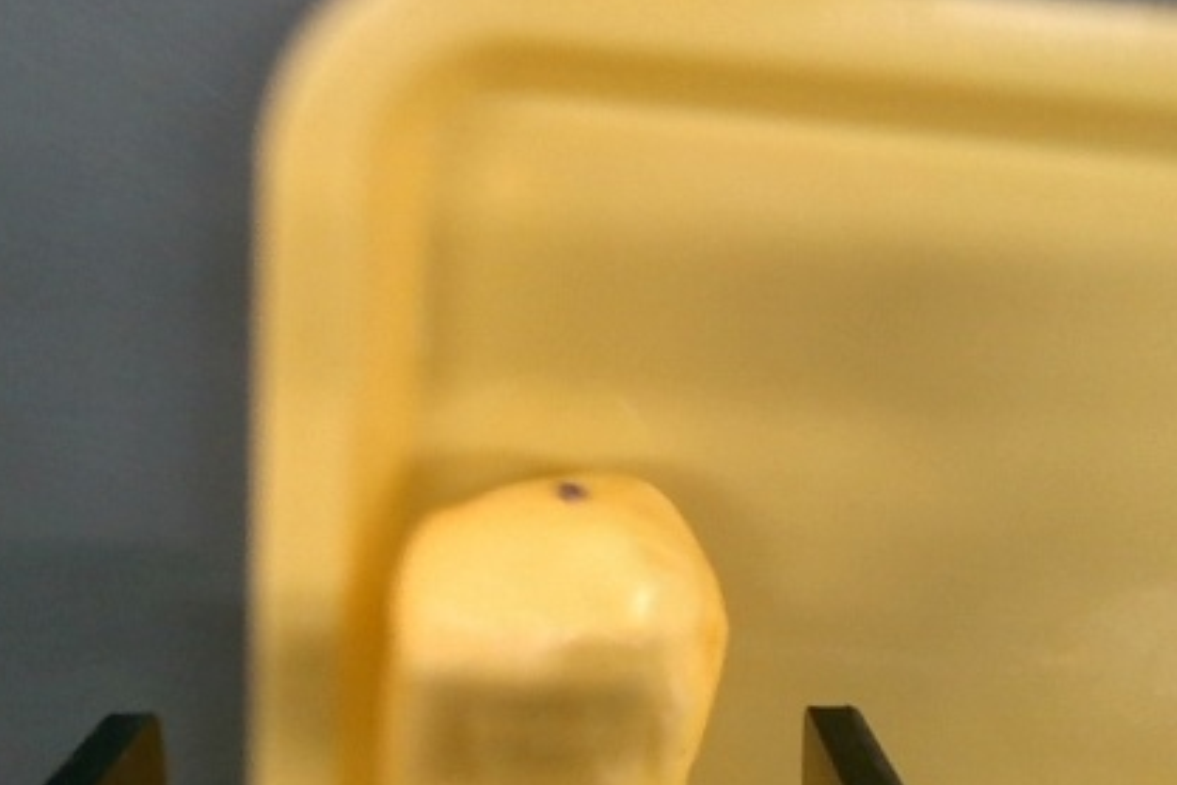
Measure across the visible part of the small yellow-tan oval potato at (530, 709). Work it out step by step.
Physical span ≈ 5.5 cm
Edge pixels: (383, 696), (707, 726)
Apparent span = √((707 - 383)² + (726 - 696)²) = 325 px
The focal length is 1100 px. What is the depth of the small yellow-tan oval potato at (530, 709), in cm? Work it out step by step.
Depth = focal length · physical span / apparent span = 1100 · 5.5 / 325 = 18.6 cm
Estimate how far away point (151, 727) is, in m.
0.147
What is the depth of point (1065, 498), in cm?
22.4
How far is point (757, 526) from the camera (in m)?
0.220
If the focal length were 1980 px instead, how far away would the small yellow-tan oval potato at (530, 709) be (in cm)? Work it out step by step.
Depth = focal length · physical span / apparent span = 1980 · 5.5 / 325 = 33.5 cm
